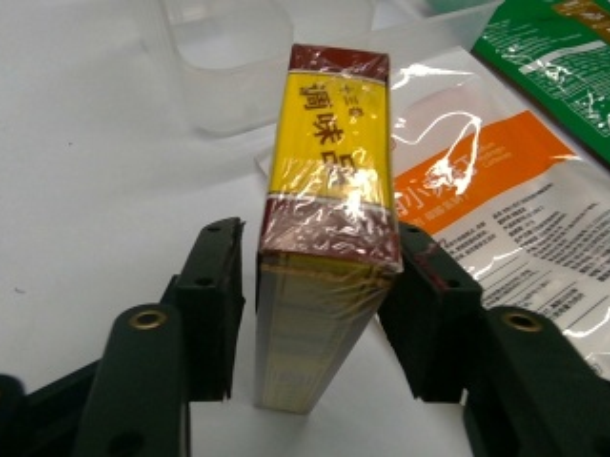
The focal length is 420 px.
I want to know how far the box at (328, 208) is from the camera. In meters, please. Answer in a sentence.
The z-distance from the camera to the box at (328, 208) is 0.070 metres.

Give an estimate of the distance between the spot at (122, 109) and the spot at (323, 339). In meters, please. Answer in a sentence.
The real-world distance between the spot at (122, 109) and the spot at (323, 339) is approximately 0.220 metres.

